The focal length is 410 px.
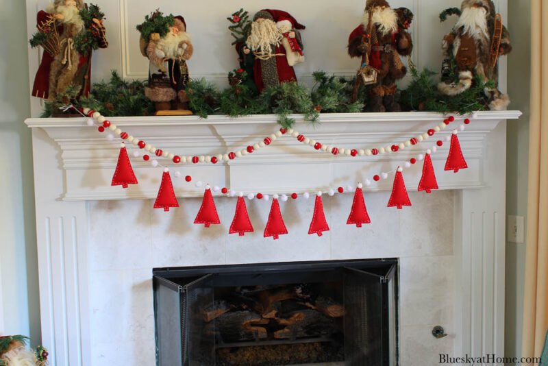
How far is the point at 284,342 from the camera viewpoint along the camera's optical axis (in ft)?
6.31

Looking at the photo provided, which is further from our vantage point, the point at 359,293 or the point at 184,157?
the point at 359,293

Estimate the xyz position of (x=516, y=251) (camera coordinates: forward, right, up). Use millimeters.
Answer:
(1750, 1038, -295)

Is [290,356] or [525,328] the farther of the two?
[290,356]

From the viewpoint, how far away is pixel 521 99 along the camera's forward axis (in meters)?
1.69

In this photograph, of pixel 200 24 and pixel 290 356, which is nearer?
pixel 200 24

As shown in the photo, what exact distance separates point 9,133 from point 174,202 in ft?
2.33

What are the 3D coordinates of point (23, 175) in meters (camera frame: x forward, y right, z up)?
(1.63, -1.00, 0.03)

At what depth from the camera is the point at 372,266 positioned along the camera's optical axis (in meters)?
1.76

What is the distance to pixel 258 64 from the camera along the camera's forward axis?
1.54 m

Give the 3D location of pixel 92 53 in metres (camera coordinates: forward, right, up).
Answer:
(1.56, -0.70, 0.50)

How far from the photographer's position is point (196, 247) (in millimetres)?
1688

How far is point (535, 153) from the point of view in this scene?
153 cm

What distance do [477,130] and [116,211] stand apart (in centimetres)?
147

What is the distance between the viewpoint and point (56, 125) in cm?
141

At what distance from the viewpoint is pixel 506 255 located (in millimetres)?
1787

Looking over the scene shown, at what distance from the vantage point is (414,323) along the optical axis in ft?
5.88

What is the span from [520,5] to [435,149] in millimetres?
719

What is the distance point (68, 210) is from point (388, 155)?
127cm

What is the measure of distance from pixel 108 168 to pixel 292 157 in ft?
2.30

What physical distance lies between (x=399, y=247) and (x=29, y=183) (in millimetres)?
1550
